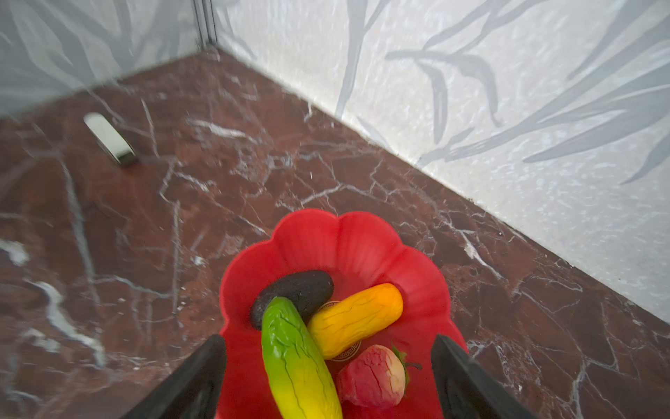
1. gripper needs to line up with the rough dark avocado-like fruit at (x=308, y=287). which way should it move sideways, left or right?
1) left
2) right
1)
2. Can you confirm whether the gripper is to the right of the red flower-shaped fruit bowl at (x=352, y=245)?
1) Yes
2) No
2)
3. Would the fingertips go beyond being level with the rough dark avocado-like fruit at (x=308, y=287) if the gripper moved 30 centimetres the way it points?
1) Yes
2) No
1)
